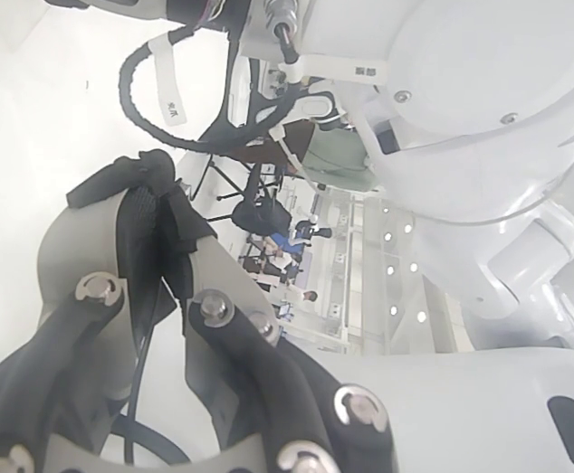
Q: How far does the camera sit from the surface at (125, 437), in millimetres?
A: around 425mm
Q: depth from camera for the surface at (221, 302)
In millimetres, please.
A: around 90mm
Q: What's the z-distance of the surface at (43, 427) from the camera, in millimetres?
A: around 61mm
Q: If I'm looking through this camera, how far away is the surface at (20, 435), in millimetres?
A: around 57mm
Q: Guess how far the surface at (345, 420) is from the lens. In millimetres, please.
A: around 78mm
